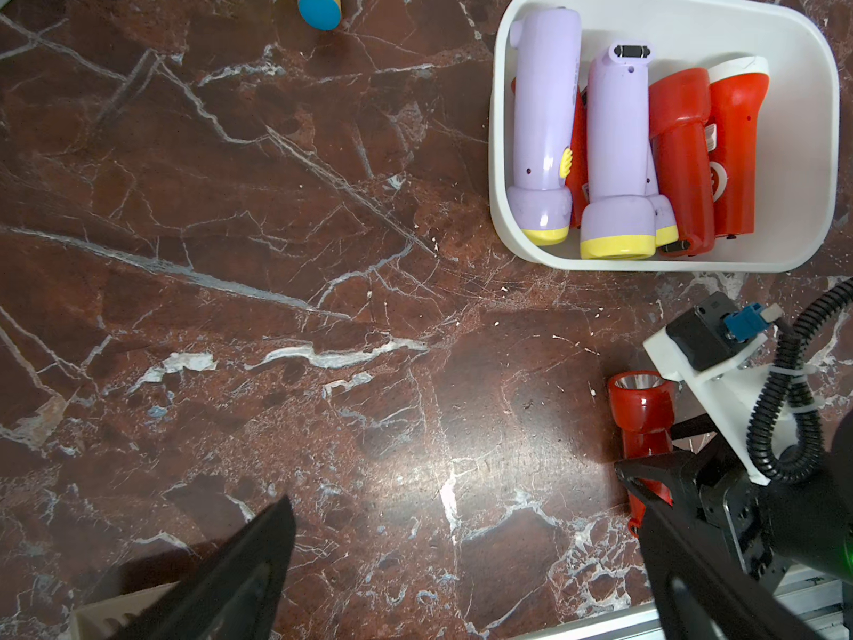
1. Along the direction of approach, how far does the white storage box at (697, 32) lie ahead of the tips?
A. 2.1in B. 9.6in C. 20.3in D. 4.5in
B
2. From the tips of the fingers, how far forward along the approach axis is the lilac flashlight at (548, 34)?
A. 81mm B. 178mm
B
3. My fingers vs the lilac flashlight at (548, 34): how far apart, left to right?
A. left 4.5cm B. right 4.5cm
B
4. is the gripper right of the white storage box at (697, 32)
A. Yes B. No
B
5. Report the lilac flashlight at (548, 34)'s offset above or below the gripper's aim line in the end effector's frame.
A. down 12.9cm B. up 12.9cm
B
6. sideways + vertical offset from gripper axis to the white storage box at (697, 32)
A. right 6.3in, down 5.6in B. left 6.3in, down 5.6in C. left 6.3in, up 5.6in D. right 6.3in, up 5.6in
D
